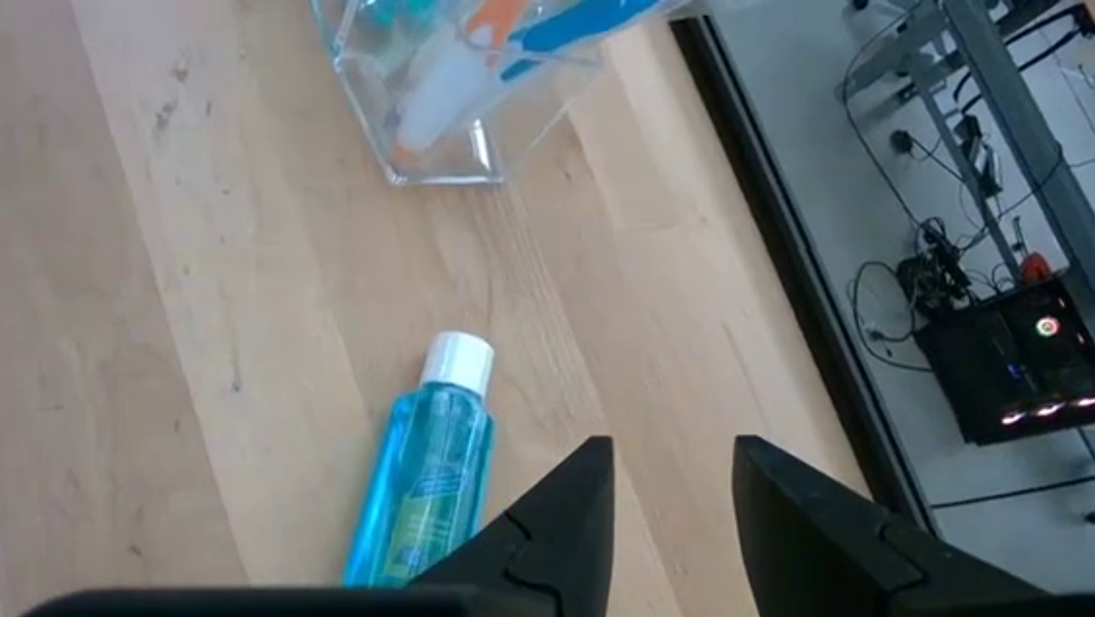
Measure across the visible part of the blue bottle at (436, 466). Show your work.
Physical size ≈ 3.5 cm
Endpoints: (381, 452), (488, 480)
Size in the image = √((488 - 381)² + (480 - 452)²) = 111 px
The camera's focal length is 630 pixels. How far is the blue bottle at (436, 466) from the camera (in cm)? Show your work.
Distance = focal length · physical size / size in the image = 630 · 3.5 / 111 = 19.9 cm
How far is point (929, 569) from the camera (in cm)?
6.2
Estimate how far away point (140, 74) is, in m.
0.201
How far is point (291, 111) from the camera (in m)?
0.227
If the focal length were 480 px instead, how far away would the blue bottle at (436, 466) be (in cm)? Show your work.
Distance = focal length · physical size / size in the image = 480 · 3.5 / 111 = 15.1 cm
